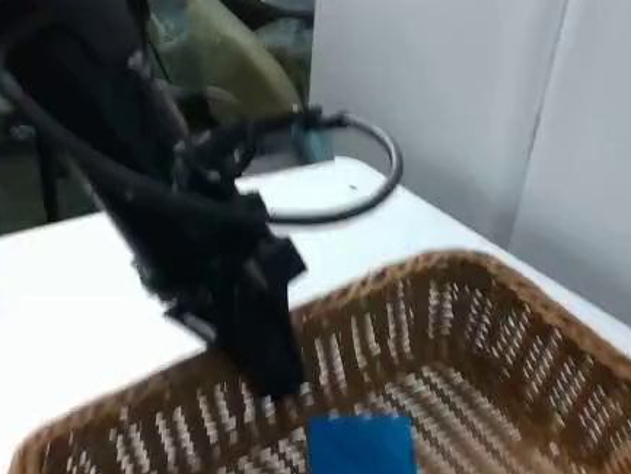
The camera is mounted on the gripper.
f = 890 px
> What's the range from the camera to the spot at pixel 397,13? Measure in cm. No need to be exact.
Roughly 112 cm.
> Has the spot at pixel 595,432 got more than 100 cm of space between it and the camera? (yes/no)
No
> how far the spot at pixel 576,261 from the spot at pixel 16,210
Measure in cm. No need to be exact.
roughly 207 cm
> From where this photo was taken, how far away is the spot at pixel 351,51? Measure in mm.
I'd estimate 1218 mm.
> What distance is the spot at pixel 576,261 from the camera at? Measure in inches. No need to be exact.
Roughly 38 in from the viewpoint.
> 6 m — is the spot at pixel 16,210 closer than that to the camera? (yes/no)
Yes
